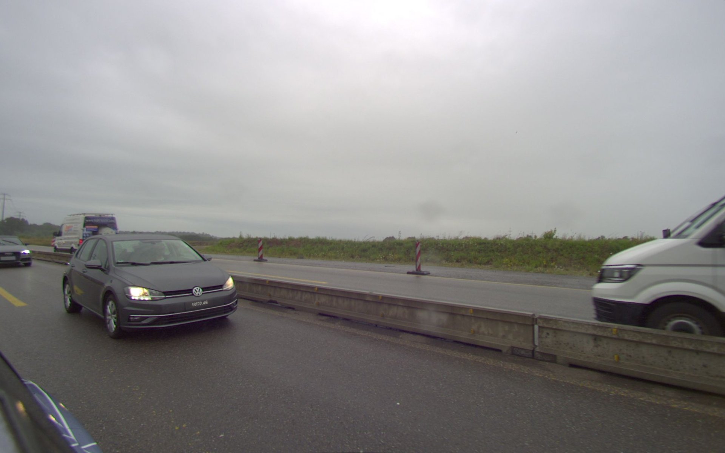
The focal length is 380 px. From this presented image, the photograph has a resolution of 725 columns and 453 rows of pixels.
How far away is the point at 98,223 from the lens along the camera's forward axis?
19.3 meters

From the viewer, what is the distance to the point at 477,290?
10008mm

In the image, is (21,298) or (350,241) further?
(350,241)

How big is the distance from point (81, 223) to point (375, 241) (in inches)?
699

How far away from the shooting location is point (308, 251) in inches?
1175

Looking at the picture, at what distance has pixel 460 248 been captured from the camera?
73.2 feet

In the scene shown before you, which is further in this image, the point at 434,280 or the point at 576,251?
the point at 576,251

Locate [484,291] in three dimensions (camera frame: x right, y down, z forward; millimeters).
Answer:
(3304, 1681, 9756)

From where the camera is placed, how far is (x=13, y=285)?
441 inches

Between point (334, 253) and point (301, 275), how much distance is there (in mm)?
14024

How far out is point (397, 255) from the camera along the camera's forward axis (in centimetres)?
2408

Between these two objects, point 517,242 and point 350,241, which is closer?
point 517,242

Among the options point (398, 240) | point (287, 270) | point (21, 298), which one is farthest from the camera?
point (398, 240)

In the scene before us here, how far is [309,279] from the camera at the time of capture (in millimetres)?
12560

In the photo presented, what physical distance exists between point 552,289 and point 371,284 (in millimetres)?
4965

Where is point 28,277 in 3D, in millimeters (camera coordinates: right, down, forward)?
(-11456, 1771, 13123)

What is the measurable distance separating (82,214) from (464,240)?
23.6 metres

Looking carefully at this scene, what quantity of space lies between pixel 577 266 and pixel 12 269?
25.5m

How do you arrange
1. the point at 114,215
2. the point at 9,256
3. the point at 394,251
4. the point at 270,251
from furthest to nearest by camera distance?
the point at 270,251
the point at 394,251
the point at 114,215
the point at 9,256

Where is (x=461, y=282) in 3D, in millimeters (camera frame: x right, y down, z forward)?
(3228, 1719, 11574)

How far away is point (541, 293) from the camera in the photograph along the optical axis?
9.32m

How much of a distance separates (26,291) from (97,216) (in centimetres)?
1075

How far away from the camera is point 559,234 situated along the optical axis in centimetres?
1935
